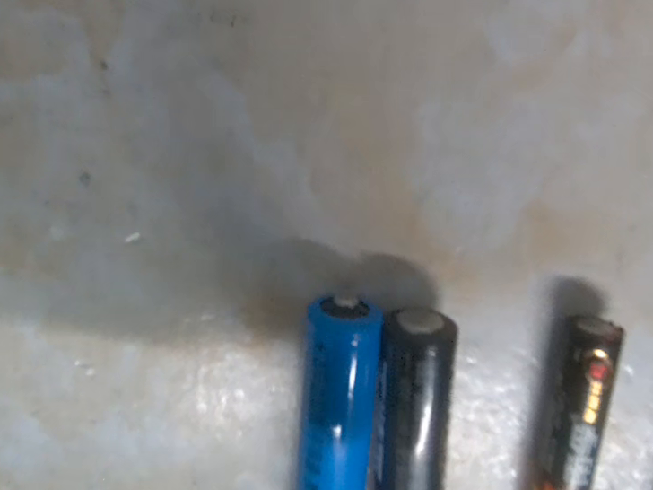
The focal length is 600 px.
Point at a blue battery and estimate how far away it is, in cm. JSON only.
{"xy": [343, 347], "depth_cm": 10.5}
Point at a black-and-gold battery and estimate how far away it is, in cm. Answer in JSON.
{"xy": [421, 336], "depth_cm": 10.7}
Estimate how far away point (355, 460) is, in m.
0.11
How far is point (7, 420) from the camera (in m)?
0.13
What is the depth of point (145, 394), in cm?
12.4
